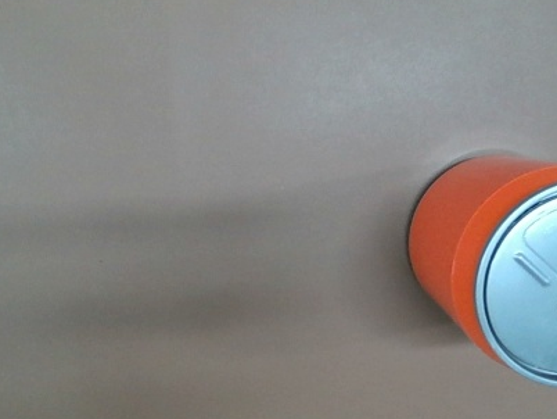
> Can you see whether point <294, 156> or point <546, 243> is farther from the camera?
Point <294, 156>
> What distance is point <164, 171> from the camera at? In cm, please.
Roughly 59.3 cm
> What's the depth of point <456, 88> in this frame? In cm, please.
Roughly 56.9 cm
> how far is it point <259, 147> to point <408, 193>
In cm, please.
Roughly 16.9 cm
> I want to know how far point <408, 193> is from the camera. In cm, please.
Roughly 58.6 cm
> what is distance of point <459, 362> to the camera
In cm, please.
Roughly 61.0 cm
